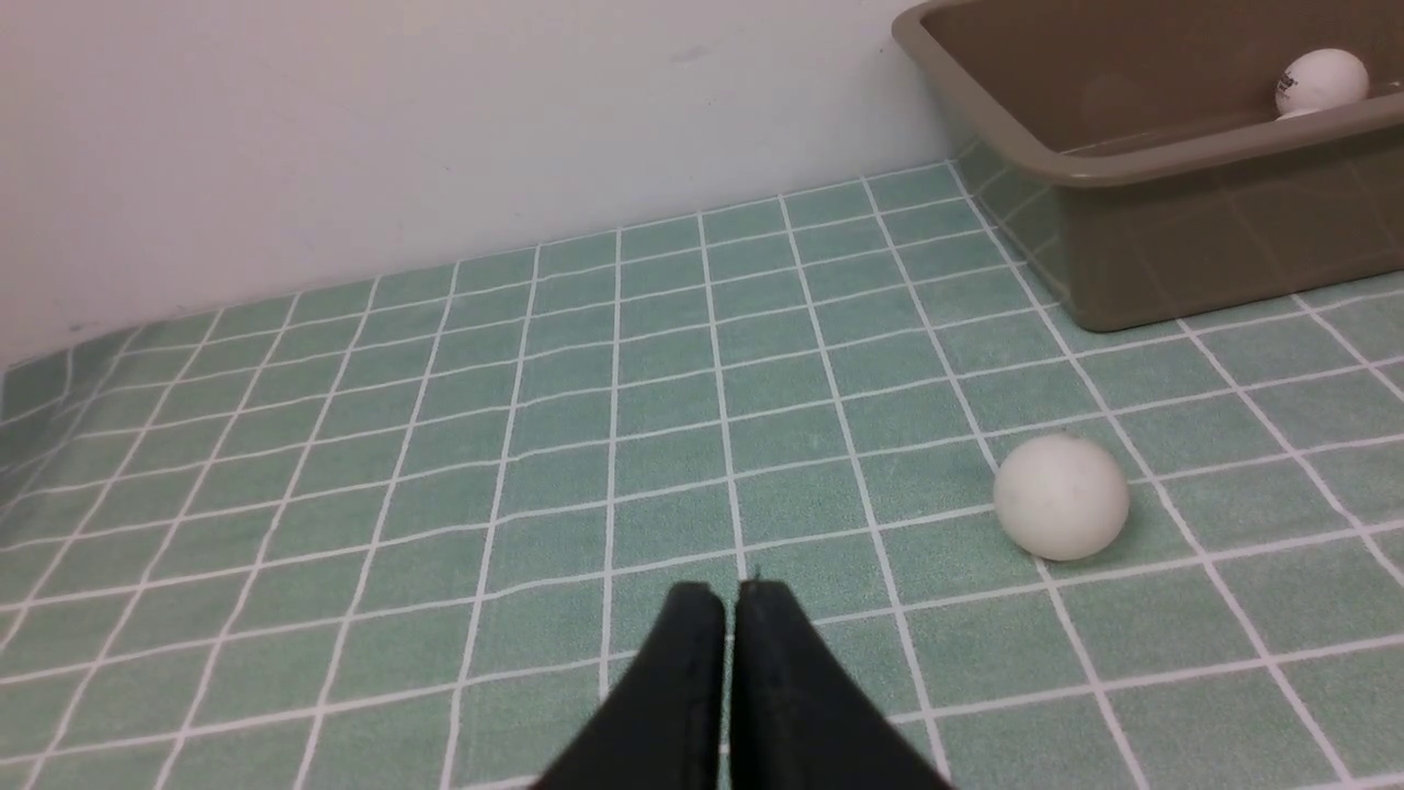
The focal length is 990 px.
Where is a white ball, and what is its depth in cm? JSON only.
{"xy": [1060, 481], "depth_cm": 30.4}
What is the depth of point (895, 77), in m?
0.525
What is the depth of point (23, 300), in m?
0.556
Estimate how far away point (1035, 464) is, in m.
0.310
